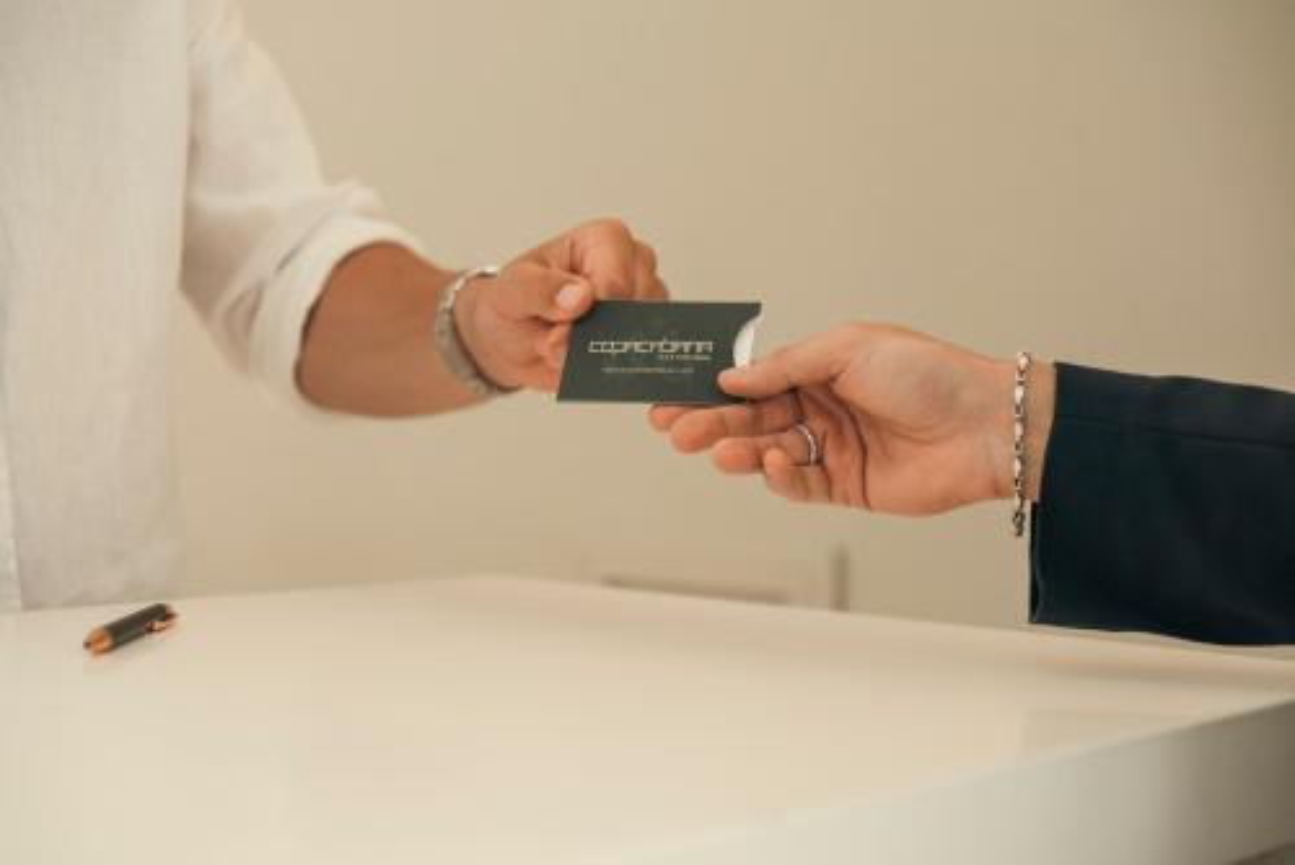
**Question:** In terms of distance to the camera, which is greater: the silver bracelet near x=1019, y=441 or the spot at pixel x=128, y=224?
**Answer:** spot at pixel x=128, y=224

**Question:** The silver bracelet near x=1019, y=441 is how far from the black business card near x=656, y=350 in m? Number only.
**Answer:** 0.166

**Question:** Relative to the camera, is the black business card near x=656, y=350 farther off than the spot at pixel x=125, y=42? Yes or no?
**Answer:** No

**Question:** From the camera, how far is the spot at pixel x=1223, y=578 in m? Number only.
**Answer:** 0.850

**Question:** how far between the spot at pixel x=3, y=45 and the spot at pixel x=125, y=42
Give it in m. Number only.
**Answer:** 0.067

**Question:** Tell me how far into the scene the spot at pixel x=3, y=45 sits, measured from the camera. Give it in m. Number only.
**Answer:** 1.079

